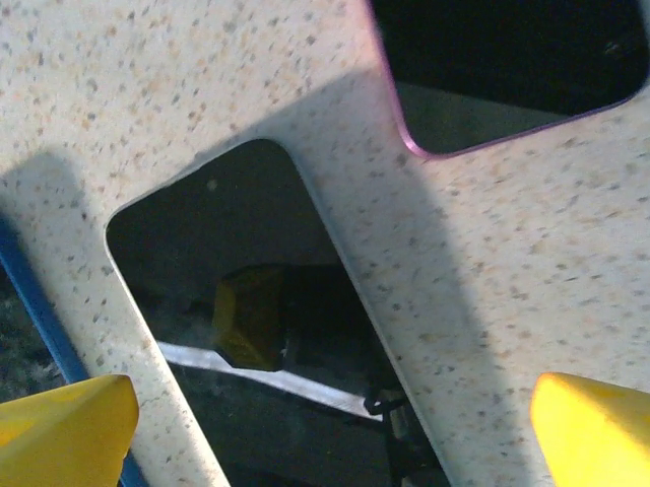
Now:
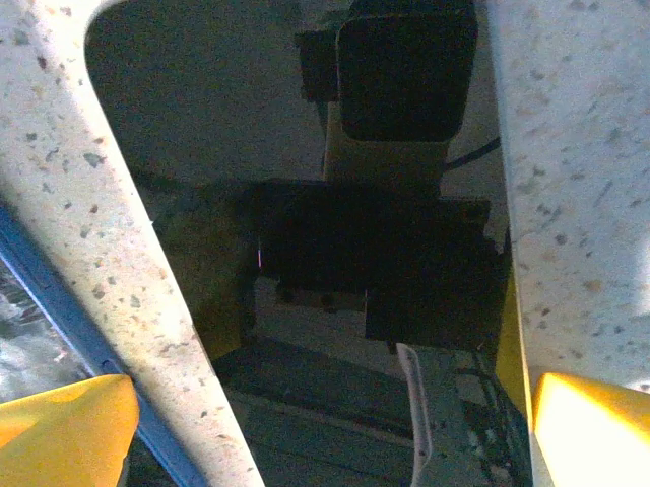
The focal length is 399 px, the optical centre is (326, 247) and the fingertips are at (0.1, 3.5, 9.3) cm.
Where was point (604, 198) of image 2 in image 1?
[416, 278]
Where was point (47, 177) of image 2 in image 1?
[76, 282]
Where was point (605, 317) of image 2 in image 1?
[439, 360]
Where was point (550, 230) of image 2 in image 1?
[389, 301]
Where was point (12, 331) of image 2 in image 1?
[37, 387]
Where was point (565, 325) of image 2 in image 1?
[414, 367]
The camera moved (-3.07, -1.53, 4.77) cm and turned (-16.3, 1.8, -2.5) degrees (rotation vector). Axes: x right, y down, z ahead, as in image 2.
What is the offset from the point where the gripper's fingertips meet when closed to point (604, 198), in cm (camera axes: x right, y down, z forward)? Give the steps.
Match in image 1: (416, 278)
Lens distortion: small
With the camera's turn undone = (416, 278) rotated by (16.3, -1.8, 2.5) degrees = (405, 167)
Shift in x = 405 - 604 = -199 px
Pixels from centre = 405 - 326 = 79 px
Depth = (focal length * move right - pixels from centre * move ahead) / shift = (399 * (-3.07) - 79 * 4.77) / (-199) = (-1224.93 - 376.83) / (-199) = -1601.76 / (-199) = 8.0 cm
Right of the camera = (x - centre x) * depth / focal length = (604 - 326) * 8.0 / 399 = 5.6 cm
Down from the camera = (y - centre y) * depth / focal length = (198 - 247) * 8.0 / 399 = -1.0 cm
Offset = (right, down, depth) - fingertips = (5.6, -1.0, 8.0) - (0.1, 3.5, 9.3) = (5.5, -4.5, -1.3) cm
Between the fingers? no
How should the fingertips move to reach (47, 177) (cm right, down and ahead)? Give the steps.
Match in image 1: (76, 282)
Lens distortion: small, but the point shifts too little to triangulate reliably
Estimated depth ~ 9.2 cm
Right of the camera = (x - centre x) * depth / focal length = (47 - 326) * 9.2 / 399 = -6.4 cm
Down from the camera = (y - centre y) * depth / focal length = (177 - 247) * 9.2 / 399 = -1.6 cm
Offset = (right, down, depth) - fingertips = (-6.4, -1.6, 9.2) - (0.1, 3.5, 9.3) = (-6.5, -5.1, -0.1) cm
Between the fingers? no
